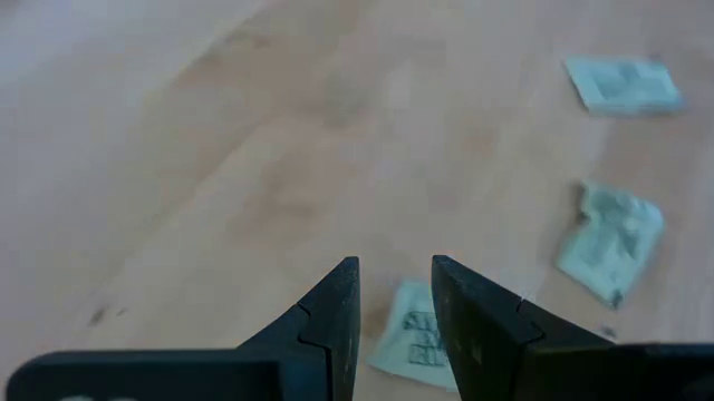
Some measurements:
<question>Where in the image can you see a sachet? (Use 'NOT_FOUND' if it's out of view.)</question>
<answer>(415, 345)</answer>
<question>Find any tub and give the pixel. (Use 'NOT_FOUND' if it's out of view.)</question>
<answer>NOT_FOUND</answer>
<question>Taking 100 mm as the threshold, is pixel (678, 153) beyond it from the camera?</question>
<answer>yes</answer>
